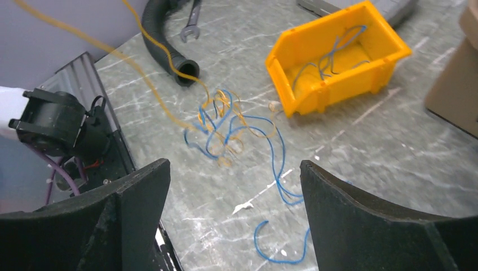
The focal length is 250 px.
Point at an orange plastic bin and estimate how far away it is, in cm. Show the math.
Pixel: (337, 62)
Endpoints: (323, 17), (352, 97)
Size in the image = sqrt((352 - 323)**2 + (97 - 17)**2) = 85 px
True size ~ 13.2 cm
Depth = focal length * true size / size in the image = 250 * 13.2 / 85 = 38.8 cm
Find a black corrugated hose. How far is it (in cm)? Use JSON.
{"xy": [154, 23], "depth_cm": 54.5}
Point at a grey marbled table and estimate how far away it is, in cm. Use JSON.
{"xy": [395, 147], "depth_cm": 34.9}
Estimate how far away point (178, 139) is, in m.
0.446
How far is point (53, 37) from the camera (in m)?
0.557
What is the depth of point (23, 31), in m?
0.519
